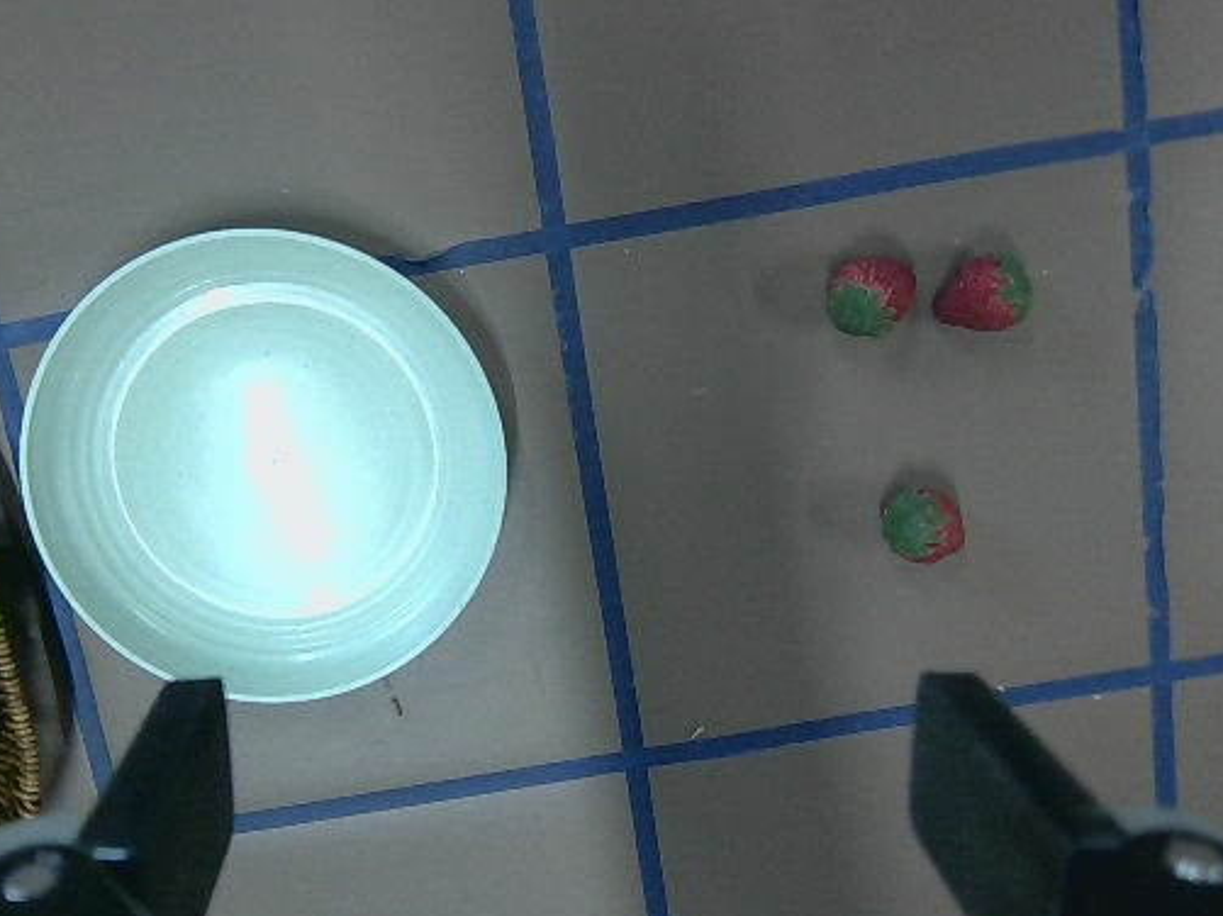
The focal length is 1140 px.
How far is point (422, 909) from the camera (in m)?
0.529
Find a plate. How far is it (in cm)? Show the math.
Location: (266, 464)
Opposite edges: (20, 466), (507, 466)
Size in pixels = 507 - 20 = 487 px
Real size ≈ 19.7 cm
Depth = focal length * real size / size in pixels = 1140 * 19.7 / 487 = 46.1 cm
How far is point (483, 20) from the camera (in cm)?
44.8
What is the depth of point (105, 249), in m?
0.465
